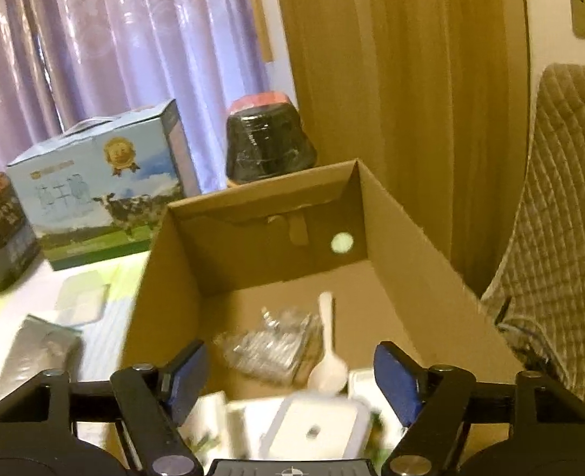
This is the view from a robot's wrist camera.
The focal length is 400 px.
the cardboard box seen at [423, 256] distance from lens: 28.3 cm.
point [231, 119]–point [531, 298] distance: 66.3 cm.
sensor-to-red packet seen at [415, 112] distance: Not in frame.
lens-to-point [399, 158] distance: 76.0 cm.
